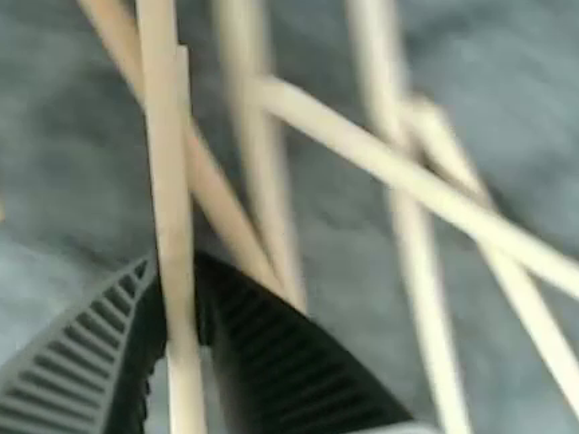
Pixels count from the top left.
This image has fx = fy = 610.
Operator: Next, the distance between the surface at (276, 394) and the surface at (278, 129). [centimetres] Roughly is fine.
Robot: Roughly 5 centimetres
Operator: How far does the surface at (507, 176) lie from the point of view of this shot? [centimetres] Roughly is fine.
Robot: Roughly 13 centimetres
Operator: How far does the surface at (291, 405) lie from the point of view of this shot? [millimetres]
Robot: Roughly 88 millimetres
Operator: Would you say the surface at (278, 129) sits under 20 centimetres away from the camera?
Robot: Yes
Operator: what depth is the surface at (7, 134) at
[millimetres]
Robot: Roughly 114 millimetres
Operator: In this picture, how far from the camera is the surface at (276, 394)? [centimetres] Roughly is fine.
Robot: Roughly 9 centimetres
